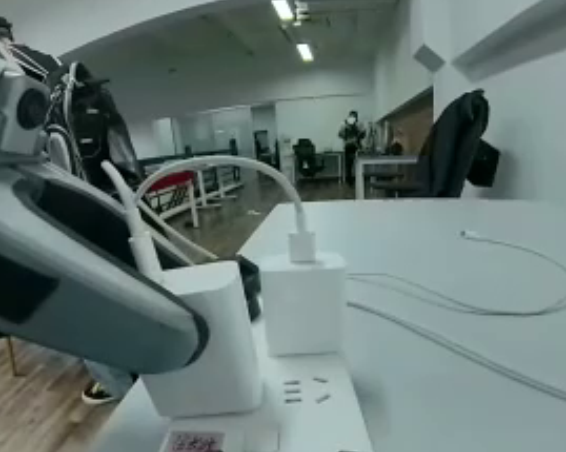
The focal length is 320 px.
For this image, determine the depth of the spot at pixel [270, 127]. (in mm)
5283
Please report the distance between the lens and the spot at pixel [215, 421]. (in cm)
12.1
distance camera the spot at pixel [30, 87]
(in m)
0.118
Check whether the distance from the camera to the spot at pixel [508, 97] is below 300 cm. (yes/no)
Yes
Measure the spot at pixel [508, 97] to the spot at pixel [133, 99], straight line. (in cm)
543.8
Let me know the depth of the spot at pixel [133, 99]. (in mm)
5222
